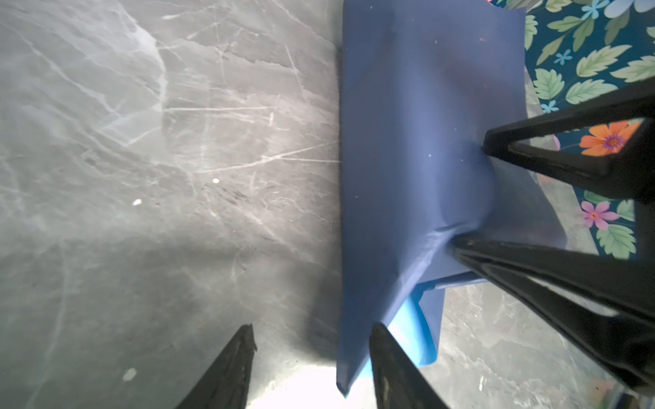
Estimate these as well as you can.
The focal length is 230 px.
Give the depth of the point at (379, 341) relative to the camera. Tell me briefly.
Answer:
8.3 centimetres or so.
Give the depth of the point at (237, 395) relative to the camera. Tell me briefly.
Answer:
7.7 centimetres or so.
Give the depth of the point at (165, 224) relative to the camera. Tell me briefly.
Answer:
12.1 centimetres or so.
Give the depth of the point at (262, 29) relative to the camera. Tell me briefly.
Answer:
18.5 centimetres or so.
